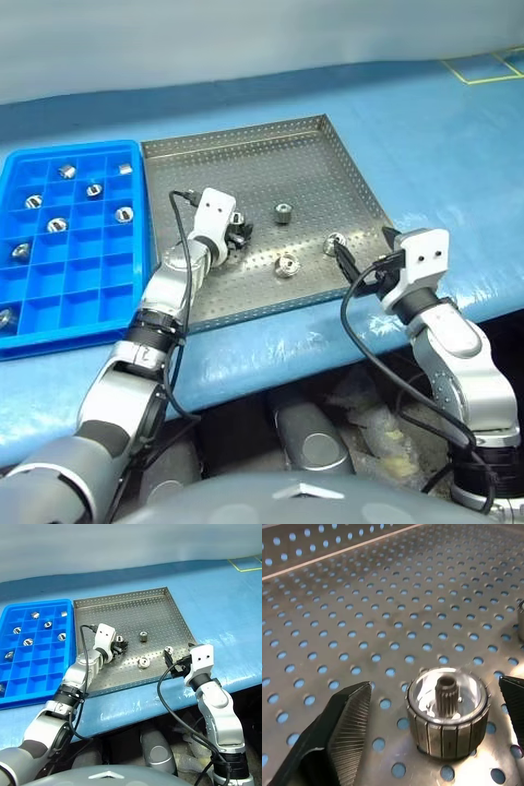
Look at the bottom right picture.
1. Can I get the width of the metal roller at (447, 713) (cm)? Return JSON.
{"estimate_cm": 3.3}
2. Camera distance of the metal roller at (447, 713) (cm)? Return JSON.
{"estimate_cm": 8.9}
